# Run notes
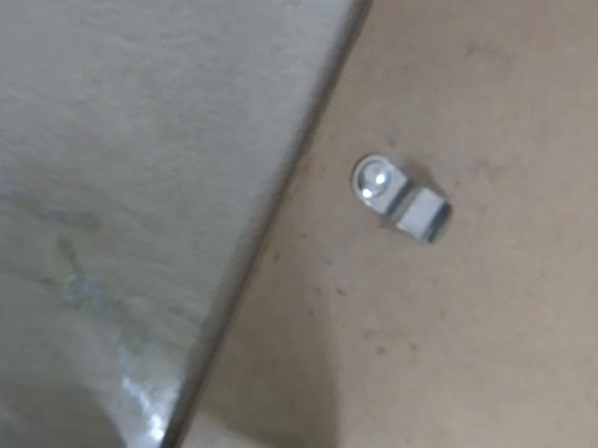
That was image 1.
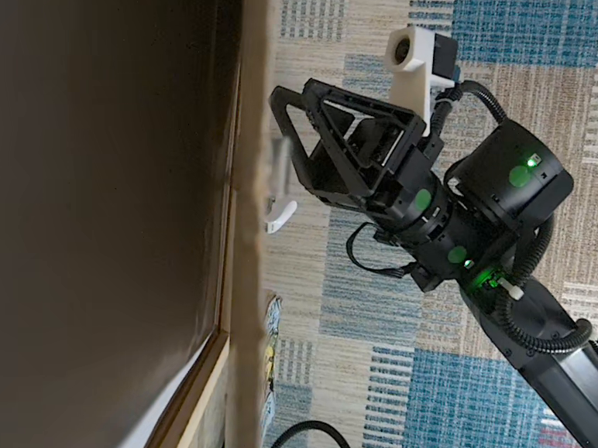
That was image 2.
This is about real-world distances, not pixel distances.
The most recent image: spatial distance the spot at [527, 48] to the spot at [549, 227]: 16.6 in
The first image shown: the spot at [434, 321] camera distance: 4.2 in
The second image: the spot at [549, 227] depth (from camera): 16.8 in
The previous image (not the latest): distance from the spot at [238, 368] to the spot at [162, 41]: 2.2 in
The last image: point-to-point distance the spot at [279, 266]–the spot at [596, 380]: 17.9 in
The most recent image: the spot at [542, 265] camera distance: 31.2 in
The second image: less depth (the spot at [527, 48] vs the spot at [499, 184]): The spot at [499, 184]
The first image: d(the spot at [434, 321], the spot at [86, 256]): 2.7 in
